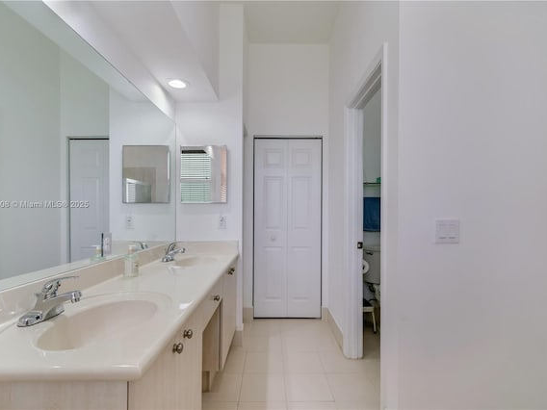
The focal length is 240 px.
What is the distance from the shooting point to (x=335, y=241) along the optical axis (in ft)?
7.64

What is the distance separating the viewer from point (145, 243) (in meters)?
1.72

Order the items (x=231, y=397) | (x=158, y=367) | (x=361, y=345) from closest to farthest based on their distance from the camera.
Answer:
(x=158, y=367) < (x=231, y=397) < (x=361, y=345)

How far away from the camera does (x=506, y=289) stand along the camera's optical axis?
3.79ft

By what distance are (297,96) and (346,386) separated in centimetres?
271

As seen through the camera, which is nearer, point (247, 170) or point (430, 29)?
point (430, 29)

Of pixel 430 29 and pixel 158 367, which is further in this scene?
pixel 430 29

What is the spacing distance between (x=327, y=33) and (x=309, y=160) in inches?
52.9

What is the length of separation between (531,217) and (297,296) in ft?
6.83

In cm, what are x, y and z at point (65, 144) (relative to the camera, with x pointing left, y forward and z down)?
(92, 106, -27)

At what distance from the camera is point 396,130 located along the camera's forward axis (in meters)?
1.15

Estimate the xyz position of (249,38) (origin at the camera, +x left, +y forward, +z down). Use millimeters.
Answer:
(260, 2626, -1833)

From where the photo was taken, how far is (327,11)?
226 centimetres

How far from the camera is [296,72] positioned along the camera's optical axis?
2.71 metres

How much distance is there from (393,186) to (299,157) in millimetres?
1664

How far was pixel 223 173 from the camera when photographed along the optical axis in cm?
210

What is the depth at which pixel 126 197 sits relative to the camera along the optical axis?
1526 millimetres

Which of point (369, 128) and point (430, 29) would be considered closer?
point (430, 29)

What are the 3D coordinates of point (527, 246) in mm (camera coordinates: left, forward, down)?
(-1225, 1158, 202)

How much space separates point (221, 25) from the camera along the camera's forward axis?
2179 millimetres

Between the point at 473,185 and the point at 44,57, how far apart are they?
1974 mm

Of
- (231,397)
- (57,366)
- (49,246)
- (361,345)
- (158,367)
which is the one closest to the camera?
(57,366)

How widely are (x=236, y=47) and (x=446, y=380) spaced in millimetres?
2766
